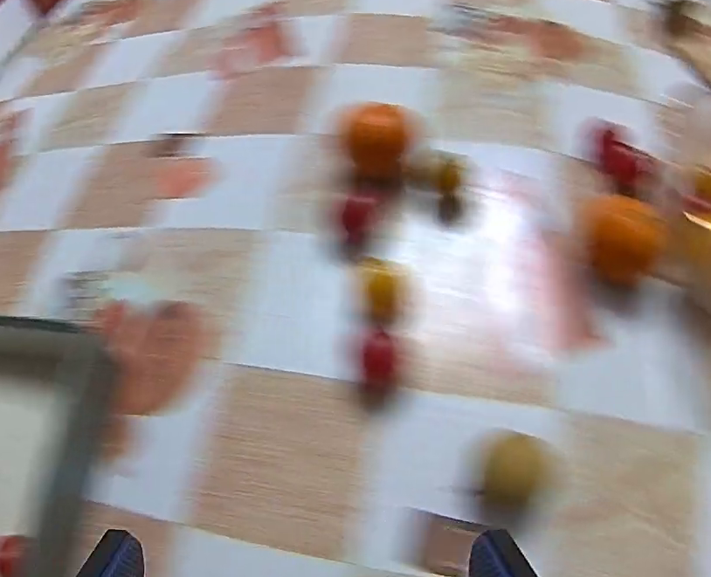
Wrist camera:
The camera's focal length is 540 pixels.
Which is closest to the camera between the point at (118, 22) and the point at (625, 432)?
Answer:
point at (625, 432)
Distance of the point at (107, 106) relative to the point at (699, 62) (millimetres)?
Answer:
395
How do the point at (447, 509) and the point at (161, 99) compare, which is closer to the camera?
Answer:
point at (447, 509)
